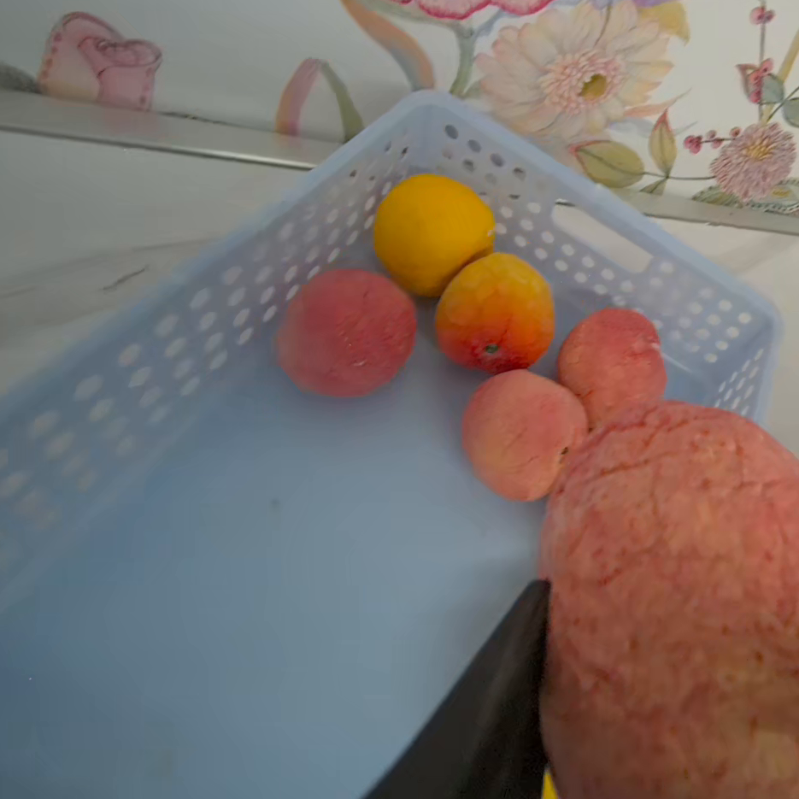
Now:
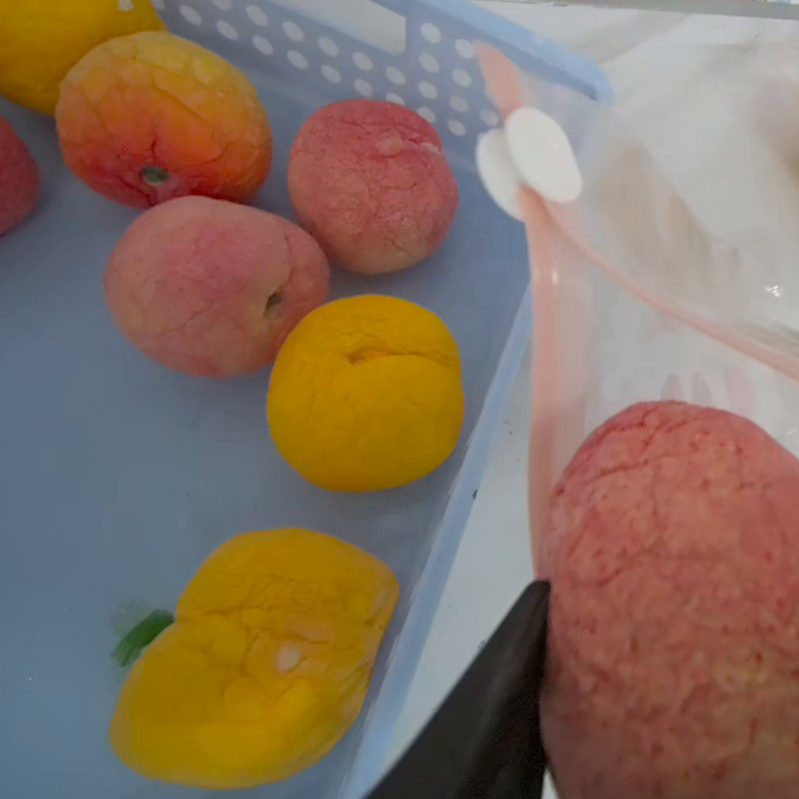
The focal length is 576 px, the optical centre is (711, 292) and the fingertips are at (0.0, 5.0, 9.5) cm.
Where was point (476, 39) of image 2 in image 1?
[696, 276]
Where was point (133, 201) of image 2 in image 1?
[473, 365]
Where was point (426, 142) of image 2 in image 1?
[654, 342]
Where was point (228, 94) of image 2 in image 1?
[545, 300]
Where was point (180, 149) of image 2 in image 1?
[517, 336]
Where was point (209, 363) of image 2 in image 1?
[525, 491]
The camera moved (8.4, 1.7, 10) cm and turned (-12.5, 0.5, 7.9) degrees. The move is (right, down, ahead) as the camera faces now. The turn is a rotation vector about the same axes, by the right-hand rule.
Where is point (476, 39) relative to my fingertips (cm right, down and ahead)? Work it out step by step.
In image 1: (696, 276)
Lens distortion: small
With the camera's turn undone = (696, 276) rotated by (12.5, -0.5, -7.9) degrees = (679, 150)
Parallax in x = 679 - 476 = 203 px
Pixels from centre = 679 - 711 = -32 px
Depth = (focal length · move right - pixels from centre · move ahead) / parallax = (576 · 8.4 - (-32) · 10) / 203 = (4838.4 - (-320)) / 203 = 5158.4 / 203 = 25.4 cm
Right of the camera ≈ -10.4 cm
Down from the camera ≈ -10.4 cm
From the fingertips = (right, down, depth) - fingertips = (-10.4, -10.4, 25.4) - (0.0, 5.0, 9.5) = (-10.4, -15.4, 15.9) cm
Between the fingers? no
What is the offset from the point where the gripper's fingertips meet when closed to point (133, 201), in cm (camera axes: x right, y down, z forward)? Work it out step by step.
In image 1: (473, 365)
Lens distortion: small
With the camera's turn undone = (473, 365) rotated by (12.5, -0.5, -7.9) degrees = (473, 271)
Parallax in x = 473 - 133 = 340 px
Pixels from centre = 473 - 711 = -238 px
Depth = (focal length · move right - pixels from centre · move ahead) / parallax = (576 · 8.4 - (-238) · 10) / 340 = (4838.4 - (-2380)) / 340 = 7218.4 / 340 = 21.2 cm
Right of the camera ≈ -21.4 cm
Down from the camera ≈ -3.1 cm
From the fingertips = (right, down, depth) - fingertips = (-21.4, -3.1, 21.2) - (0.0, 5.0, 9.5) = (-21.4, -8.1, 11.7) cm
Between the fingers? no
